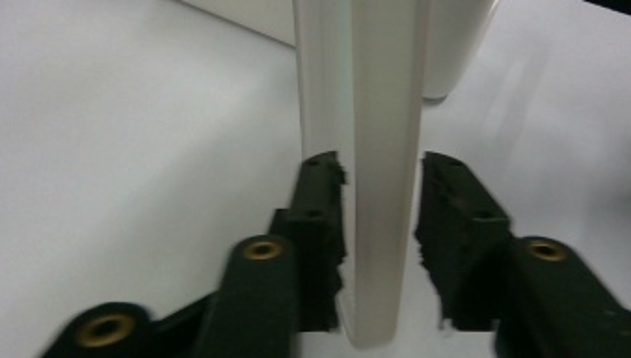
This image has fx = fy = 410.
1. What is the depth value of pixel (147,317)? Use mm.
61 mm
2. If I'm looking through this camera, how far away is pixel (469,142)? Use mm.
250 mm
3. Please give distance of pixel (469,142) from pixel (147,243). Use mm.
193 mm
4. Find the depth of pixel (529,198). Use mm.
223 mm
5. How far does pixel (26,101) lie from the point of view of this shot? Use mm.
264 mm
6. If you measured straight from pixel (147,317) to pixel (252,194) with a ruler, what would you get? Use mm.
162 mm
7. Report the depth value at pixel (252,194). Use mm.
222 mm
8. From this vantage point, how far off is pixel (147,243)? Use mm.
203 mm
